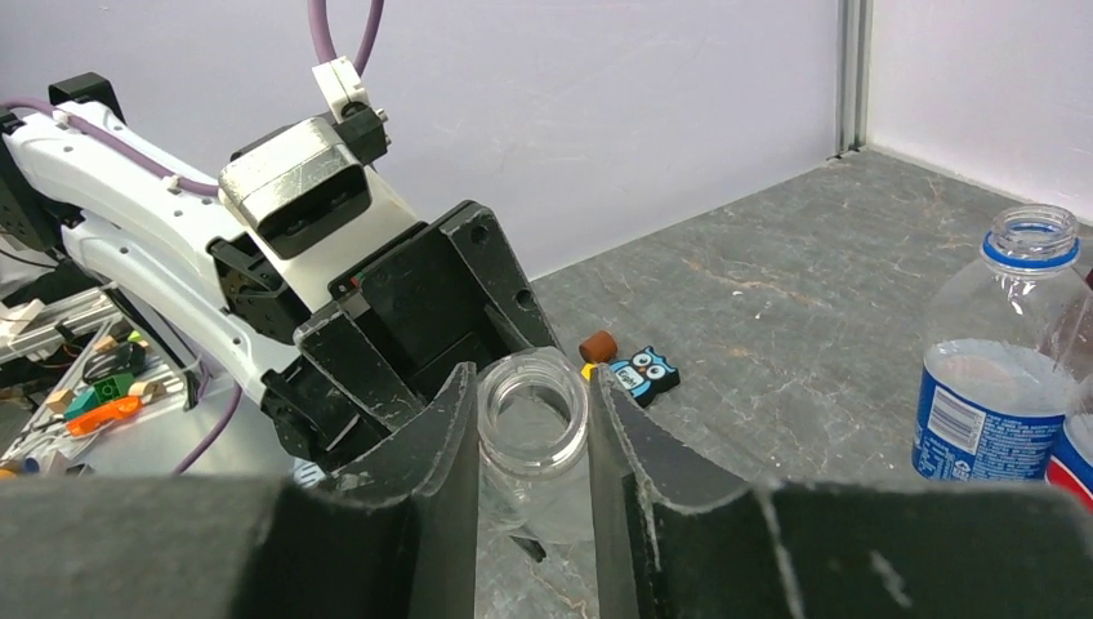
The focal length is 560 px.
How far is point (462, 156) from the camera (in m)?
0.72
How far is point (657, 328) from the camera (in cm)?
60.2
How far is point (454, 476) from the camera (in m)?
0.08
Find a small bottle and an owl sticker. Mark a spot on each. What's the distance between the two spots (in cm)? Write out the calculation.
Small bottle: at (1003, 360), depth ≈ 25.3 cm
Owl sticker: at (647, 374), depth ≈ 52.6 cm
Difference in the image plane ≈ 11.9 cm
Depth difference = 52.6 − 25.3 = 27.3 cm
Total distance = √(difference in the image plane² + depth difference²) = √(11.9² + 27.3²) = 29.8 cm
